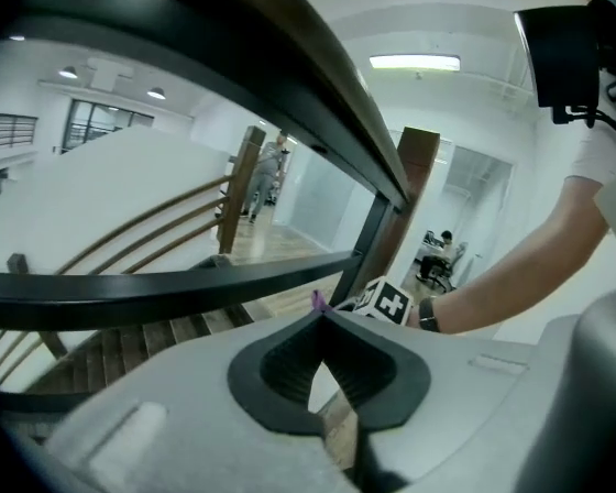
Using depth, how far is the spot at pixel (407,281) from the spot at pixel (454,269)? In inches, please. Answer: 51.2 in
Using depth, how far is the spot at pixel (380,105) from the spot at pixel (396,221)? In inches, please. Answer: 112.8 in
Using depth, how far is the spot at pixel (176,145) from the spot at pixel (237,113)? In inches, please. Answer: 60.4 in
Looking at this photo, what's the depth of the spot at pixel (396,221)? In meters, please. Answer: 0.585 m
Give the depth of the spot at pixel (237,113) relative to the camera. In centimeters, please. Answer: 193.2 cm
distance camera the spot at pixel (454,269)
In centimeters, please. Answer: 284.3 cm
